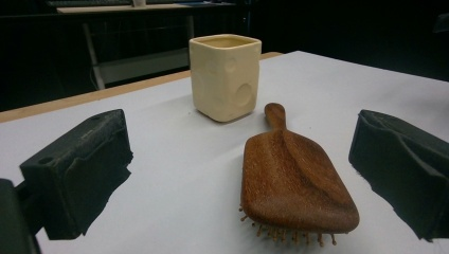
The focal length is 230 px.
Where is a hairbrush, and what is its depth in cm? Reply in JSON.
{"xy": [293, 179], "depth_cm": 17.5}
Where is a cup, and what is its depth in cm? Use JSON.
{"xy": [225, 75], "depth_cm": 29.6}
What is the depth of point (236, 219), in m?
0.201
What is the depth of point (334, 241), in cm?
17.3
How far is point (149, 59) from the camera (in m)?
1.782
